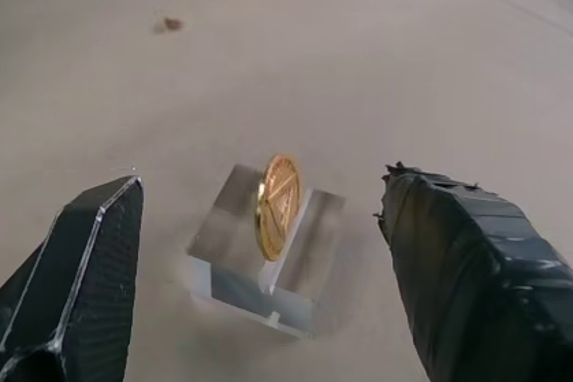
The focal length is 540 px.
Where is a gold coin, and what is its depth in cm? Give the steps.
Location: (278, 203)
Opposite edges: (272, 261), (282, 154)
Span in pixels = sqrt((282 - 272)**2 + (261 - 154)**2) = 107 px
Real span ~ 2.5 cm
Distance from the camera = focal length * real span / span in pixels = 540 * 2.5 / 107 = 12.6 cm
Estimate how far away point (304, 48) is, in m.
0.203
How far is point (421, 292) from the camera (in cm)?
8.3
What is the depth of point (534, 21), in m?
0.213
